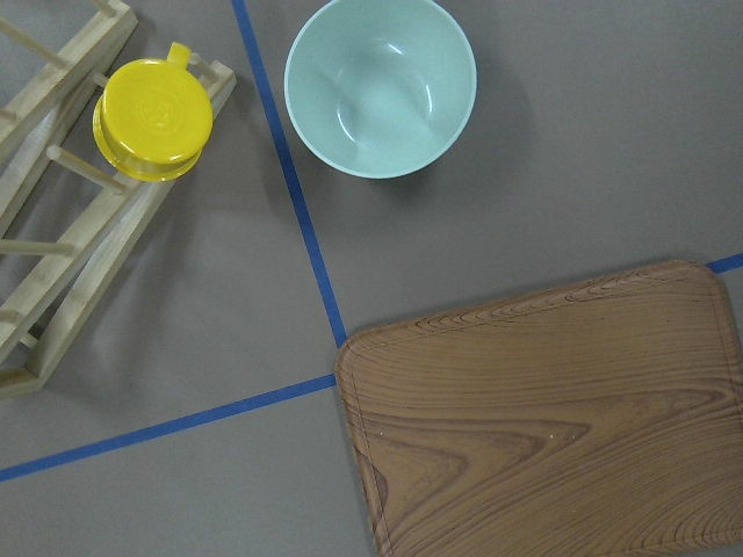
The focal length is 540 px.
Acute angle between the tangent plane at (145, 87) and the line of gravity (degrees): 62
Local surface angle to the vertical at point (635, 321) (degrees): 89
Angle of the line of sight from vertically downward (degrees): 4
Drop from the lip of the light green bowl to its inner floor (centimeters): 4.7
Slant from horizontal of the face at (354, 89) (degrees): 13
